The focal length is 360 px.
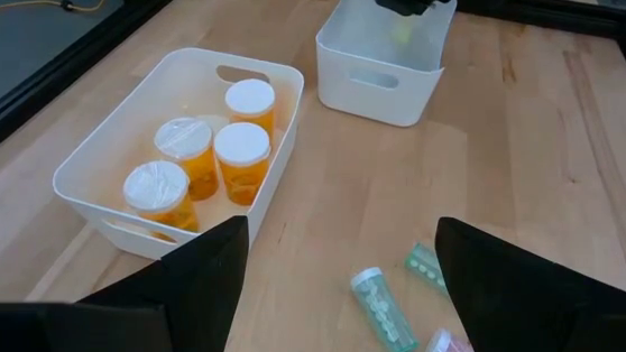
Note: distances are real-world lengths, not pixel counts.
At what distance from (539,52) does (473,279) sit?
60.7cm

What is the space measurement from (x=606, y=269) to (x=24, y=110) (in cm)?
60.4

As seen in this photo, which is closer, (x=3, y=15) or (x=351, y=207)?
(x=351, y=207)

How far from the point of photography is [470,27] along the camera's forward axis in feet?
1.960

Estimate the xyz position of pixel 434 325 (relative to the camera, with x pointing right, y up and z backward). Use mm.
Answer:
(93, -115, -279)

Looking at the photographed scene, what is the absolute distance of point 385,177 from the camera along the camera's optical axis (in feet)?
1.226

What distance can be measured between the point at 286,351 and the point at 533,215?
267mm

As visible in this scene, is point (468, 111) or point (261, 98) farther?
point (468, 111)

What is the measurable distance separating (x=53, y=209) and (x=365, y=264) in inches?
11.24

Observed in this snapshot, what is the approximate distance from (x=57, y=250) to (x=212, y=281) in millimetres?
296

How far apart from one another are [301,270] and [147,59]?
0.366 m

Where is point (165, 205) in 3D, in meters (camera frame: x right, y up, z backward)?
(-0.103, -0.021, -0.253)

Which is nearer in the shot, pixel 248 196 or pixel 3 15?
pixel 248 196

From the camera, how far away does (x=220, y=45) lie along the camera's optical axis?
516mm

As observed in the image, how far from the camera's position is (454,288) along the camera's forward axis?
9.5 centimetres

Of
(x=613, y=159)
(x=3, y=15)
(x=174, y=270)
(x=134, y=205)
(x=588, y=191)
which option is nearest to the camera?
(x=174, y=270)

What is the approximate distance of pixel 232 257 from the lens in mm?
91

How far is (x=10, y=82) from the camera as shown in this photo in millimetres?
1694

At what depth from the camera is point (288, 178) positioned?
0.366 metres

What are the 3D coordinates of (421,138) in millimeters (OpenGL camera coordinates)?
(123, 43, -416)

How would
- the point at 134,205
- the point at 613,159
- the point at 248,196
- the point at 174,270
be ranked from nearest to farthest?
the point at 174,270, the point at 134,205, the point at 248,196, the point at 613,159

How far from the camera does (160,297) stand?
62 mm

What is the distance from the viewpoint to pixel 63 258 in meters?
0.296
